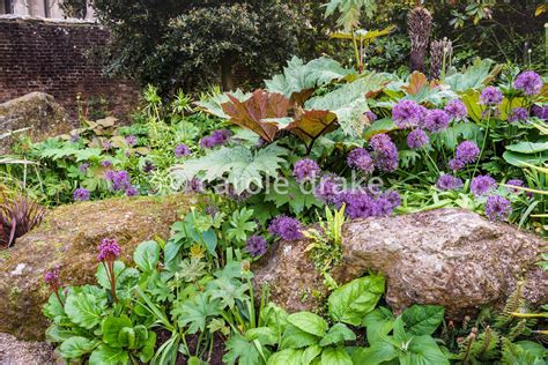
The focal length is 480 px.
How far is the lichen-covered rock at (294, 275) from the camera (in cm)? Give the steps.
Endpoints: (253, 280), (323, 280)
Physical size ≈ 27.9 cm
Size in pixels = 323 − 253 = 70 px
Depth = focal length × physical size / size in pixels = 480 × 27.9 / 70 = 191.3 cm
